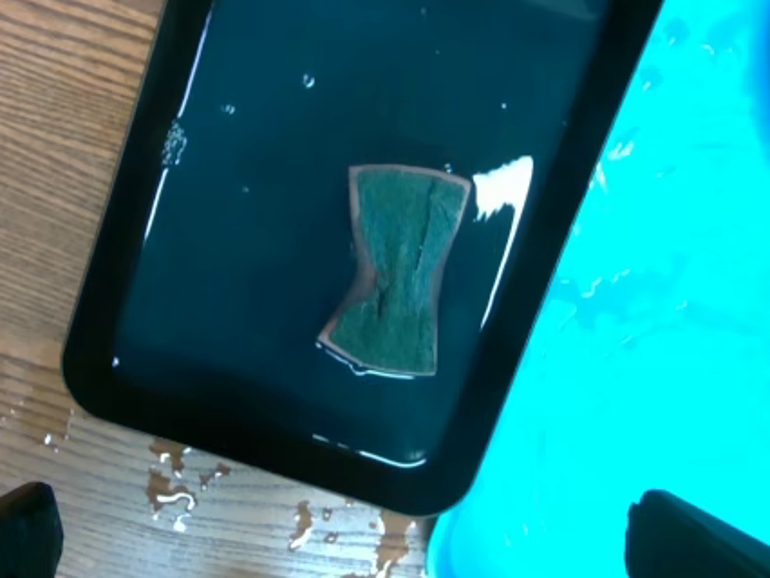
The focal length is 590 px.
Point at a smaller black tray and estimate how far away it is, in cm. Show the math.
Pixel: (326, 78)
Endpoints: (132, 120), (556, 254)
Apparent size = √((556 − 132)² + (254 − 120)²) = 445 px
True size ≈ 19.2 cm
Depth = focal length × true size ÷ apparent size = 590 × 19.2 ÷ 445 = 25.5 cm
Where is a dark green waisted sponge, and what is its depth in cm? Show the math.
Pixel: (409, 199)
Endpoints: (374, 370), (411, 169)
Apparent size = √((411 − 374)² + (370 − 169)²) = 204 px
True size ≈ 9.0 cm
Depth = focal length × true size ÷ apparent size = 590 × 9.0 ÷ 204 = 26.0 cm
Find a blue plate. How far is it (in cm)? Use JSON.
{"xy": [718, 385], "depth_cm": 29.5}
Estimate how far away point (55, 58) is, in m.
0.267
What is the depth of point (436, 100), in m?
0.271
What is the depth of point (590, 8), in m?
0.265
